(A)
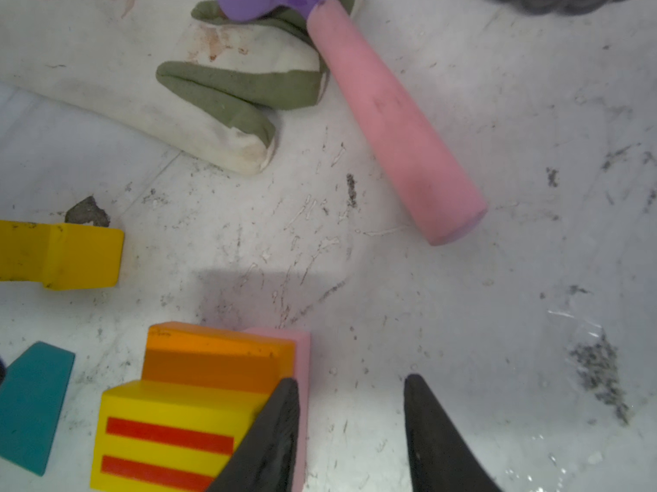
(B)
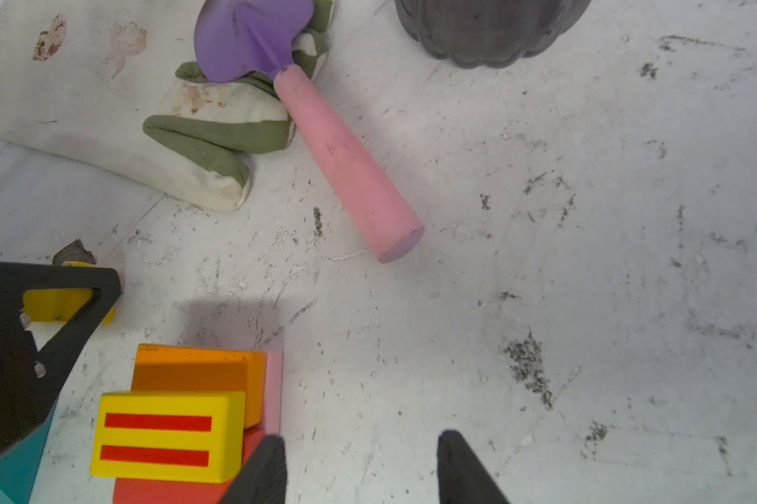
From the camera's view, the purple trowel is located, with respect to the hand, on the left.
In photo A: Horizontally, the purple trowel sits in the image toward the right.
